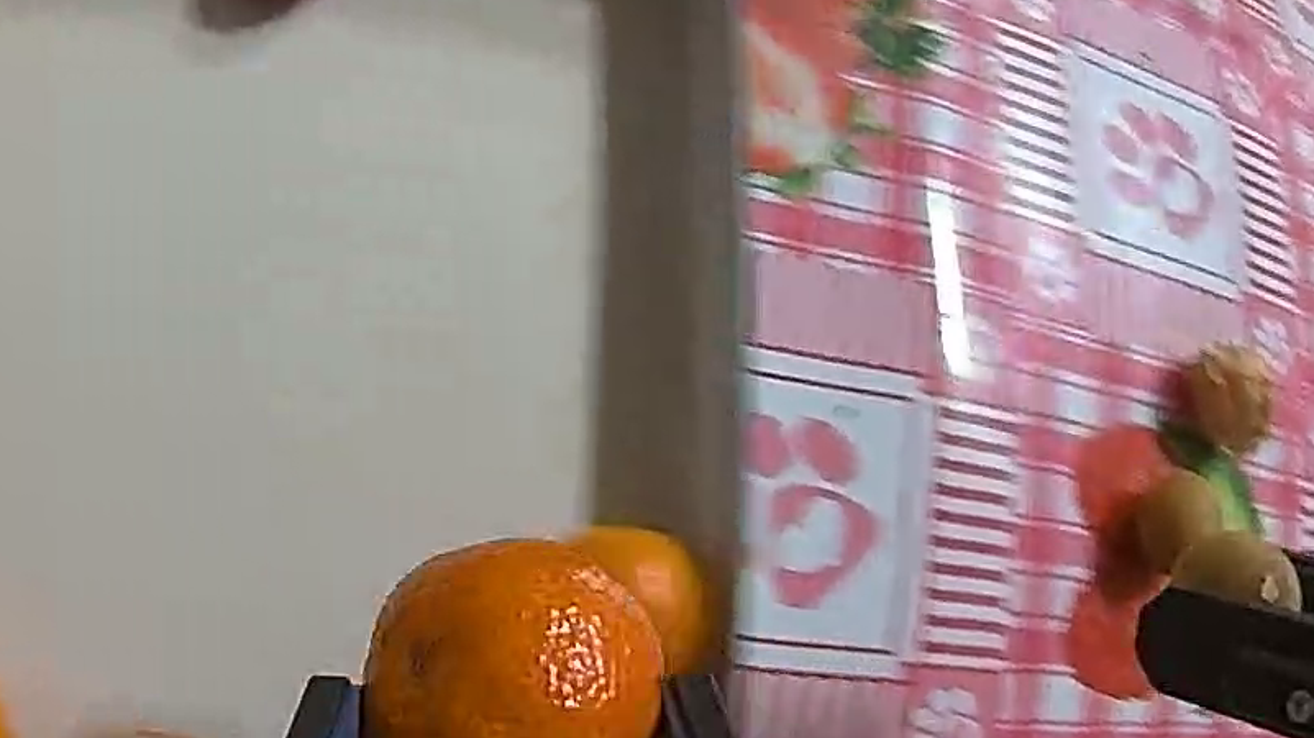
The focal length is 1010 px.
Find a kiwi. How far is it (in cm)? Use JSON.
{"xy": [1236, 568], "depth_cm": 15.1}
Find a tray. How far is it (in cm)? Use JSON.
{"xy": [161, 317], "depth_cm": 21.3}
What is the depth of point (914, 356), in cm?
23.9
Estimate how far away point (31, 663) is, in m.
0.199
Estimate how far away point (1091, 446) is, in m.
0.243
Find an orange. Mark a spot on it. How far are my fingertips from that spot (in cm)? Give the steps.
Where the fingertips would meet: pixel (505, 716), depth ~ 13.1 cm
Orange: pixel (515, 665), depth ~ 11.1 cm
Ahead = object depth - fingertip depth = 11.1 - 13.1 = -2.0 cm
Right of the fingertips ~ 0.1 cm
Down from the fingertips ~ -1.1 cm
Straight-line distance = sqrt(ahead**2 + right**2 + down**2) = sqrt((-2.0)**2 + 0.1**2 + (-1.1)**2) = 2.3 cm
